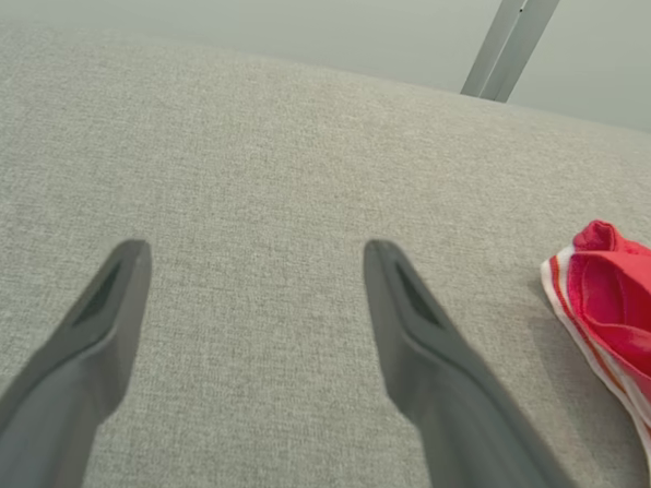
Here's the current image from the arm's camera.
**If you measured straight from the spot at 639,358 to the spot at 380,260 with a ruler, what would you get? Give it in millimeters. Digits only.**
150

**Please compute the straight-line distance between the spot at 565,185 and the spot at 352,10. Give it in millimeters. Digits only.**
464

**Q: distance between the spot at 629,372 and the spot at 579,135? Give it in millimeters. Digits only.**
290

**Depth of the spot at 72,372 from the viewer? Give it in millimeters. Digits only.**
70

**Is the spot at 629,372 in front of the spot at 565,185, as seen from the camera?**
Yes.

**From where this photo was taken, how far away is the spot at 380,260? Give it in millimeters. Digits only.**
100

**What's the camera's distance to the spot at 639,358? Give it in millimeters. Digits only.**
206

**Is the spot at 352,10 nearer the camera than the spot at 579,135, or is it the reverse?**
spot at 579,135

